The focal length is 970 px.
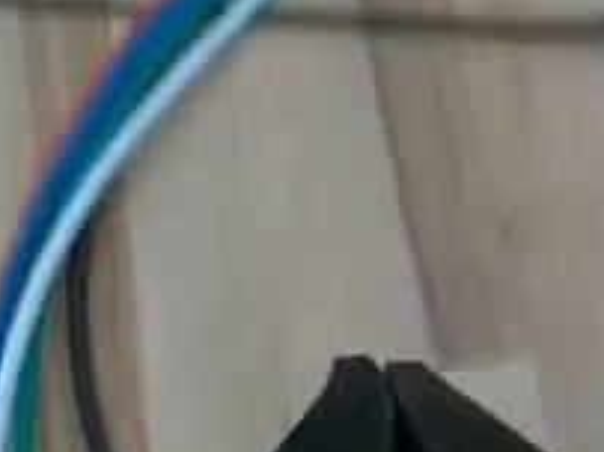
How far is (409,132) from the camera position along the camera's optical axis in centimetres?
22.9

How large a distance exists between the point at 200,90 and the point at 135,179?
0.095ft

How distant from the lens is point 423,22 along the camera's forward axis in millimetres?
238

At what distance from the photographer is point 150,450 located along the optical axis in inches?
8.75

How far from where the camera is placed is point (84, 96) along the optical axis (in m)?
0.26

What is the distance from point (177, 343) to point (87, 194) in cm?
4.6

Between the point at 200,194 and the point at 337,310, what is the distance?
1.91 inches

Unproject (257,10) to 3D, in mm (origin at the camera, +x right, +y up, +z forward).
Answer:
(-12, 57, 255)

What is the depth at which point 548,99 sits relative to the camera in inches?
8.68

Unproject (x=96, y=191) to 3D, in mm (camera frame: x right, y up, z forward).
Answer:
(-52, 9, 245)

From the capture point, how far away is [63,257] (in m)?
0.24

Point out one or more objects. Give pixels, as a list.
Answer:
- cables (132, 93)

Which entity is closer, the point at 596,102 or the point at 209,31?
the point at 596,102

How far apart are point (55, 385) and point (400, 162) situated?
100 millimetres

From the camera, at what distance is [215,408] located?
0.724 ft

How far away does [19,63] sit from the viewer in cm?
27.6

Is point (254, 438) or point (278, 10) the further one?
point (278, 10)
